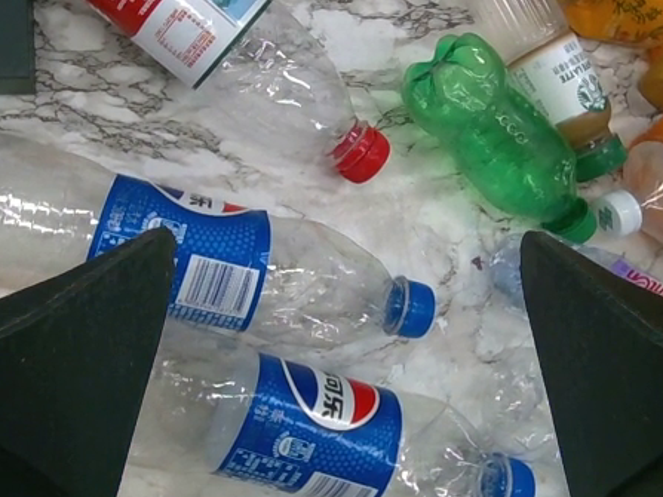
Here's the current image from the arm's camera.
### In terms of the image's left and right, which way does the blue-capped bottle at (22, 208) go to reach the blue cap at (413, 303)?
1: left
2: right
2

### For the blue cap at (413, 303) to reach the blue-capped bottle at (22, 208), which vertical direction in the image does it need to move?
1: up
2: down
1

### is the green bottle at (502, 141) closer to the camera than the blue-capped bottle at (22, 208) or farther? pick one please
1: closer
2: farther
2

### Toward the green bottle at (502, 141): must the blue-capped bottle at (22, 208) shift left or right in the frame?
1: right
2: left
1

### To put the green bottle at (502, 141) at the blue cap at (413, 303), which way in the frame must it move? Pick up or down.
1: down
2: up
1

